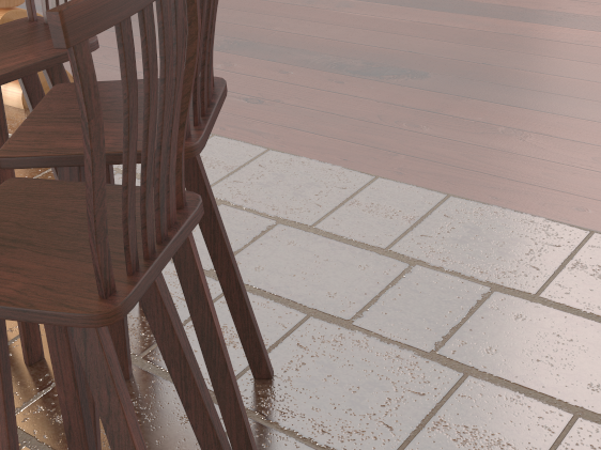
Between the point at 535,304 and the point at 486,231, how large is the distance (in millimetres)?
423

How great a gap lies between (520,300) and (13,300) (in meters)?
1.70

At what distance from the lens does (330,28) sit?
498 centimetres

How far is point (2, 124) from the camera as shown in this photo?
2.46 metres

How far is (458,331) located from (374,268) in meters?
0.41

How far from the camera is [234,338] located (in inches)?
108

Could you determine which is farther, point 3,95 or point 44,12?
point 3,95

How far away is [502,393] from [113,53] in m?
3.24

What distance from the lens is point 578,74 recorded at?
13.6 ft

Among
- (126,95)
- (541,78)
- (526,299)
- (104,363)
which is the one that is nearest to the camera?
(126,95)

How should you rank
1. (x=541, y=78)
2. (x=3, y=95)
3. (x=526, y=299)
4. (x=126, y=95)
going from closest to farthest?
(x=126, y=95), (x=526, y=299), (x=541, y=78), (x=3, y=95)

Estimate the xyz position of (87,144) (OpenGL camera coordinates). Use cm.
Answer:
(-28, 11, -124)

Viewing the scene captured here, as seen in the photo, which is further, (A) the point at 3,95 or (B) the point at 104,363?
(A) the point at 3,95

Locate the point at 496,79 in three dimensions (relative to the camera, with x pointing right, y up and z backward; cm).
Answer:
(86, 64, -418)

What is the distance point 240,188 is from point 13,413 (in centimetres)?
190

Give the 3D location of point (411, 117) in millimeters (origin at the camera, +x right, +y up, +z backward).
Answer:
(458, 448, -3927)

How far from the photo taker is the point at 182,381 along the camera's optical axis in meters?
1.83

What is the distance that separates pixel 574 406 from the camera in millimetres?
2360

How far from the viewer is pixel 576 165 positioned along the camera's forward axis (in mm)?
3432

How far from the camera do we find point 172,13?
4.56 feet

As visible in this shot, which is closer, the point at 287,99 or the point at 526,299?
the point at 526,299

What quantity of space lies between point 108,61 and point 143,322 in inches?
94.0

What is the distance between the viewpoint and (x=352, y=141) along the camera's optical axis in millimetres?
3777
